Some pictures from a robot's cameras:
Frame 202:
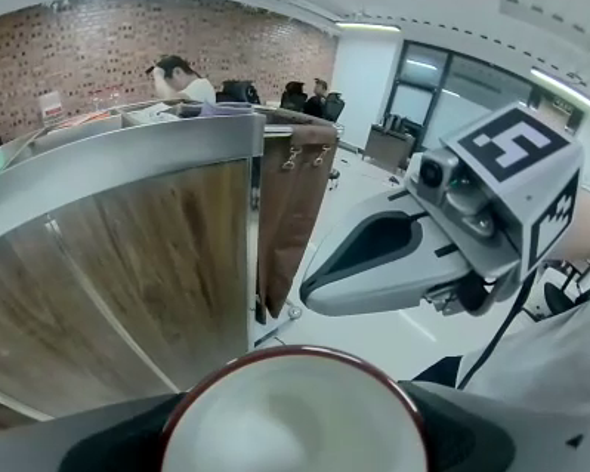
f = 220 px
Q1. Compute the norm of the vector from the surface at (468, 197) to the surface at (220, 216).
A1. 16.9 inches.

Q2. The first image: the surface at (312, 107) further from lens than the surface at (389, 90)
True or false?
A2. False.

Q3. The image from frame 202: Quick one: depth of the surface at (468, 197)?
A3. 4.9 inches.

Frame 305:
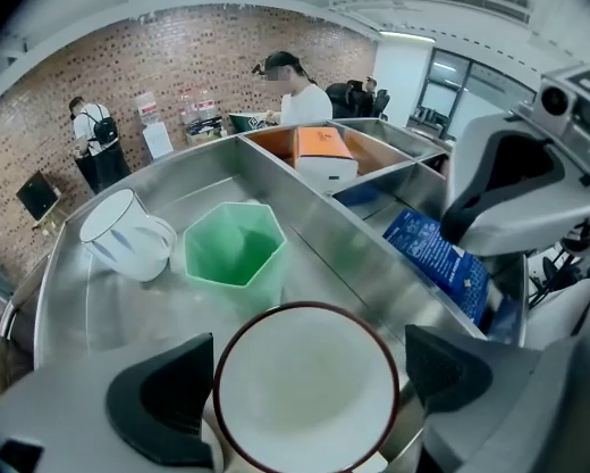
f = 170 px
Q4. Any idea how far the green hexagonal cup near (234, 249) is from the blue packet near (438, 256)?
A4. 9.6 inches.

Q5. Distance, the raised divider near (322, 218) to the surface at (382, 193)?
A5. 5.2 inches.

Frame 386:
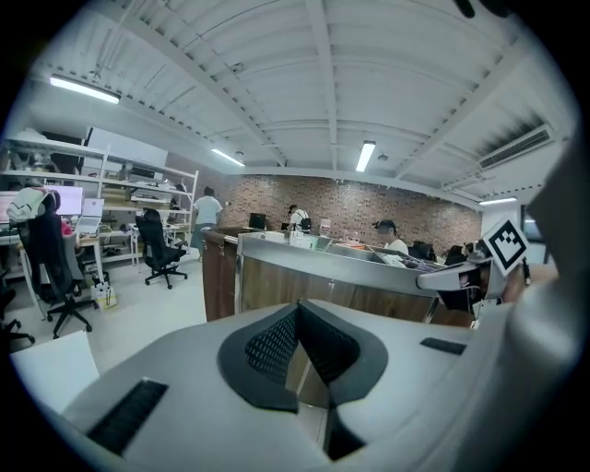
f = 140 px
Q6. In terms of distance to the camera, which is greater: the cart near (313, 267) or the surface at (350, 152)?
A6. The surface at (350, 152).

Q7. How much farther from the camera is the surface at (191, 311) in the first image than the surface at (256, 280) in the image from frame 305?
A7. 16.7 inches.

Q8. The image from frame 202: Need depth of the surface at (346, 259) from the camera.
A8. 6.3 inches.

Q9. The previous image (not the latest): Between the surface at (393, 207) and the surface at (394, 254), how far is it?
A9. 7.9 inches.

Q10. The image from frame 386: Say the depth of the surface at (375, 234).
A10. 131.2 inches.

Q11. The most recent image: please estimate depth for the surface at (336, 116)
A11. 69.7 inches.

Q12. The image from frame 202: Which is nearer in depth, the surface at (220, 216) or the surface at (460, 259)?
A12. The surface at (460, 259).

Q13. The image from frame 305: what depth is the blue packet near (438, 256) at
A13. 6.9 inches.

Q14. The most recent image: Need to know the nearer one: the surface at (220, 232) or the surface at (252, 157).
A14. The surface at (220, 232).

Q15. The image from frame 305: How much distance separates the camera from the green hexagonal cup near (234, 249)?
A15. 6.4 inches.

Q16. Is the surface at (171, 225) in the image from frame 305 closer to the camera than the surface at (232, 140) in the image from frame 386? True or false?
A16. True.

